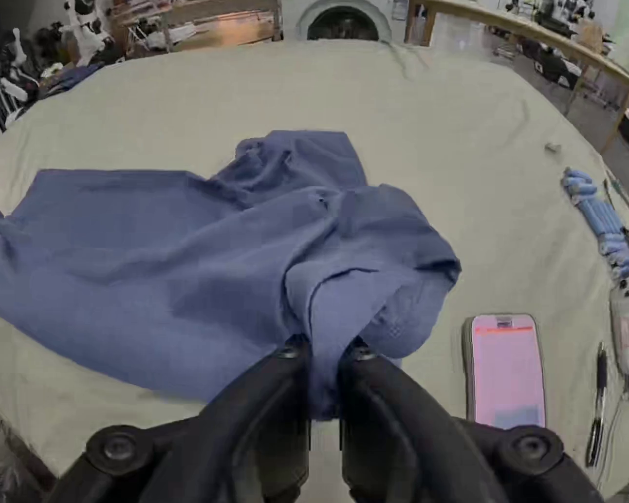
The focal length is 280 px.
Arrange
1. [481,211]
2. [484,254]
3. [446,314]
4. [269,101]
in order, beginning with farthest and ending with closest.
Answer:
[269,101] > [481,211] > [484,254] > [446,314]

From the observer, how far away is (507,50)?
2823 millimetres

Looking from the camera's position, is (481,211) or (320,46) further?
(320,46)

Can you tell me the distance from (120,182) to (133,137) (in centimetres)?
16.1

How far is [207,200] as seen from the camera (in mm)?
287

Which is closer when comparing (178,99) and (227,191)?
(227,191)

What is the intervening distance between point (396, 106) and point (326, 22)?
38.32 inches

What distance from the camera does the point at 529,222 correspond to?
283mm

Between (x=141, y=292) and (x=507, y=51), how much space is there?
5.030 metres

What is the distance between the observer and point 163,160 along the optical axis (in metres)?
0.358

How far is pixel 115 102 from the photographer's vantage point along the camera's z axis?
0.519 metres

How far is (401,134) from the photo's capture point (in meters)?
0.379

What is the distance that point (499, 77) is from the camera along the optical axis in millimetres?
582

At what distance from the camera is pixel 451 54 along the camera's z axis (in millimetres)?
664

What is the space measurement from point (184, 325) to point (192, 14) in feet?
5.380

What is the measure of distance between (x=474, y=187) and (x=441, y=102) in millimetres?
246

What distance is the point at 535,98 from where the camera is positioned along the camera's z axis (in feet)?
1.708

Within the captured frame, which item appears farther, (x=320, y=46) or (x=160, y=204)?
(x=320, y=46)

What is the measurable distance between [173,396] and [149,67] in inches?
38.72

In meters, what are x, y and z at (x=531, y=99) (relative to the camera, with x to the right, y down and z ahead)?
(0.586, -0.390, 0.510)

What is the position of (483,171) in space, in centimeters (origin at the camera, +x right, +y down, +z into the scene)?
(24.1, -10.8, 33.3)

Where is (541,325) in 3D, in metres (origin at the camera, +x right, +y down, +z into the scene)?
(0.223, 0.082, 0.210)

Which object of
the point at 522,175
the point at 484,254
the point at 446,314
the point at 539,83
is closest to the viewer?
the point at 446,314
